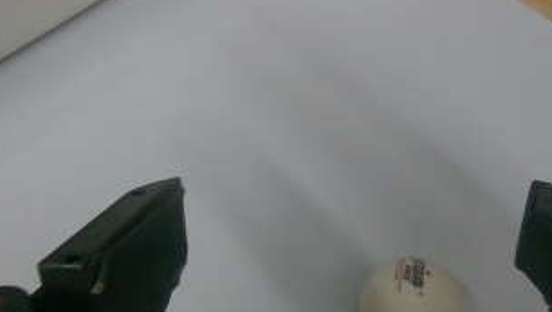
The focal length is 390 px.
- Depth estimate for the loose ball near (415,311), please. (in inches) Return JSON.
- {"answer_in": 5.3}
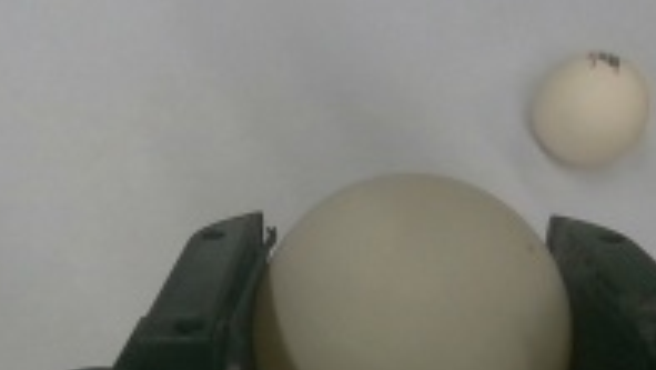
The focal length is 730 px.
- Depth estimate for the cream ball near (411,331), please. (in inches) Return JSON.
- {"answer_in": 3.2}
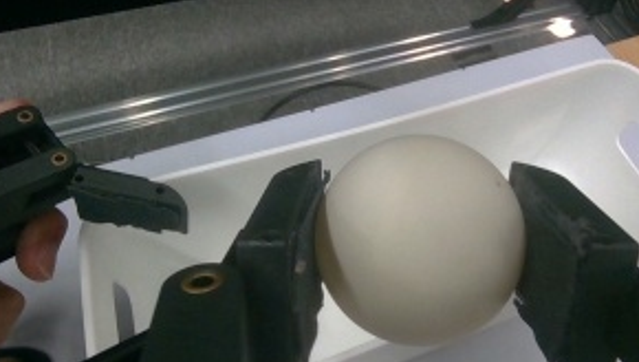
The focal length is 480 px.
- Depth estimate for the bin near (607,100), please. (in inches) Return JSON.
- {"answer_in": 10.0}
